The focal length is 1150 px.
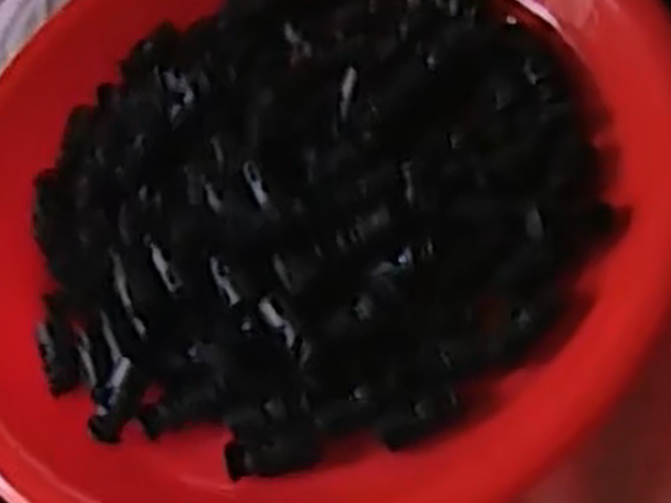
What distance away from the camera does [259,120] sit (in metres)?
0.406

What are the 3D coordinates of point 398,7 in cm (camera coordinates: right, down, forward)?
(2.4, -9.1, 42.5)

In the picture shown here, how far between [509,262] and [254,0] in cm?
15.5

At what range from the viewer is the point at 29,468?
0.368 meters

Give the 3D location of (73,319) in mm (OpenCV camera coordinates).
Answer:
(-85, 22, 400)

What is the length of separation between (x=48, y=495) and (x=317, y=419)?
0.081 meters

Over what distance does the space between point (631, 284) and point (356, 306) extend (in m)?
0.085

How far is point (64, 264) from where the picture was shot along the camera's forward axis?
415 millimetres

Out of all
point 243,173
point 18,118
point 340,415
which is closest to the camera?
point 340,415

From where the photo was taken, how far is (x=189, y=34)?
0.444 m

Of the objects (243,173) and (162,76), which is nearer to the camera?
(243,173)

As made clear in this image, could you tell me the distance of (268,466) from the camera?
0.359m

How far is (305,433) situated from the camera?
1.177 feet

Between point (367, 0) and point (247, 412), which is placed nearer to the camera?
point (247, 412)

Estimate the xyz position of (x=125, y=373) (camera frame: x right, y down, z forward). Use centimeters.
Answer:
(-6.3, 3.8, 37.4)

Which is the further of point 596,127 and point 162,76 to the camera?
point 162,76

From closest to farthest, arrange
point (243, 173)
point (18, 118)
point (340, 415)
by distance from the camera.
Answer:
point (340, 415) → point (243, 173) → point (18, 118)

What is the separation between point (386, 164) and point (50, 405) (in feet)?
0.430

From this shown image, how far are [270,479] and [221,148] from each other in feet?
0.379

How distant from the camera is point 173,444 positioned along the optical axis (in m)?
0.374

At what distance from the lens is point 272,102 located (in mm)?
410

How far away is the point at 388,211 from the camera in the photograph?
0.371 m

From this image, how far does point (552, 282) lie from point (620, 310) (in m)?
0.025
